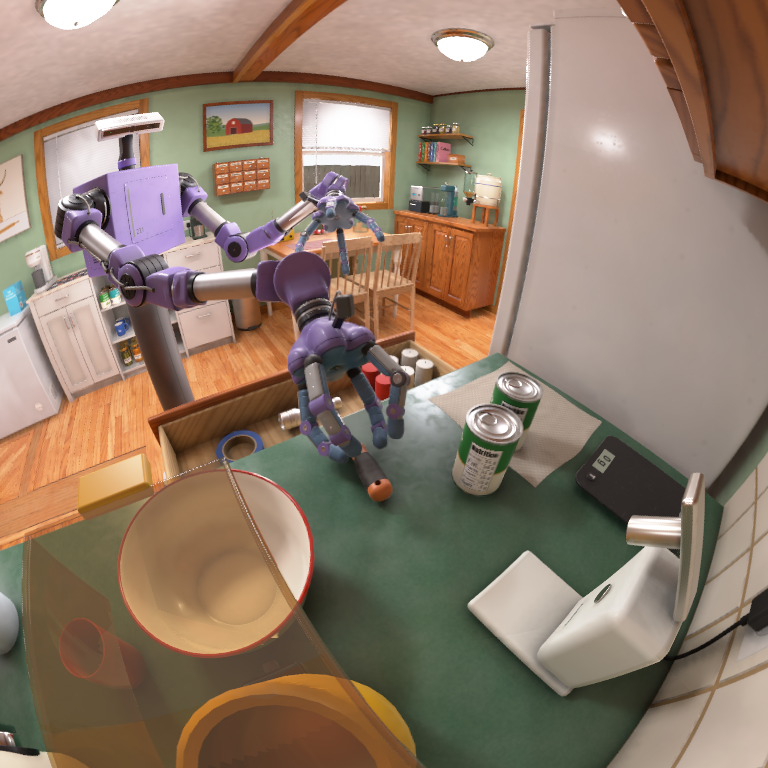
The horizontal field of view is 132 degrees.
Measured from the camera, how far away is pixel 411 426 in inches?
22.07

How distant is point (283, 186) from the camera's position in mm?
2581

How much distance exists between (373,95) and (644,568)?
3826 mm

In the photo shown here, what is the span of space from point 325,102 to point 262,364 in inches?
98.28

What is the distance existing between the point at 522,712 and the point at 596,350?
2.174 ft

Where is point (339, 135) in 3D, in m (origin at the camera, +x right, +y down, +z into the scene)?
(-0.430, -2.401, 2.589)

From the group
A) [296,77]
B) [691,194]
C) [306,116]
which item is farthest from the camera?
[306,116]

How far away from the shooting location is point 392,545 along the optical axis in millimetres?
380

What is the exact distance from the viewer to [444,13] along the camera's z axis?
3.157 feet

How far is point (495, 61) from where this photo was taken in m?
1.533

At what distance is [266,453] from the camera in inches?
19.46

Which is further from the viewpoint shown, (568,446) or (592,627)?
(568,446)

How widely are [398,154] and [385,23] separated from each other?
1931mm

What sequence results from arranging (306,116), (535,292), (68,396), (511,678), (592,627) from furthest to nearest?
(306,116) > (68,396) > (535,292) > (511,678) > (592,627)

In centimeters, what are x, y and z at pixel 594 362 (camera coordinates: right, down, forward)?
(46.0, -4.7, 62.9)

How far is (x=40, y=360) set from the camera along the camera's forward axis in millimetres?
1585

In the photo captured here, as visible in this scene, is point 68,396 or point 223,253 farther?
point 223,253

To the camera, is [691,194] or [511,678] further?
[691,194]

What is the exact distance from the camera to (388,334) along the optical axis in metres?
2.823

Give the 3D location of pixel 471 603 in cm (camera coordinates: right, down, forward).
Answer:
(9.5, 23.9, 30.1)

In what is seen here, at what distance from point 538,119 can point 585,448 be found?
2.264 feet

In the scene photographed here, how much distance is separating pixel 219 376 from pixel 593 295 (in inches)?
91.52

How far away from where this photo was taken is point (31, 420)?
1.559m
